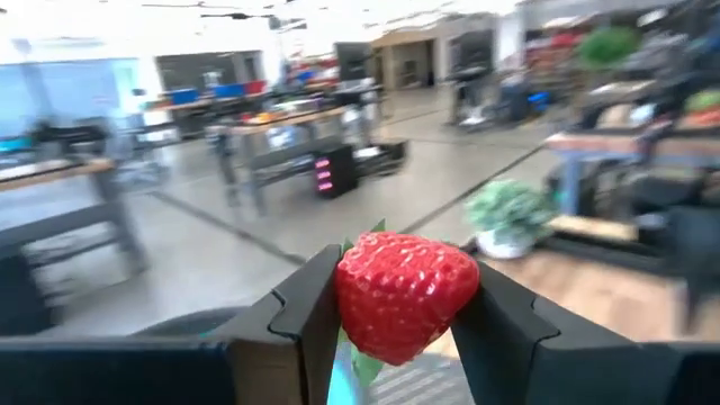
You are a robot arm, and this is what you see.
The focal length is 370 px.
[INFO] width across the red strawberry: 3.0 centimetres.
[INFO] the red strawberry distance from viewpoint: 8.1 centimetres.
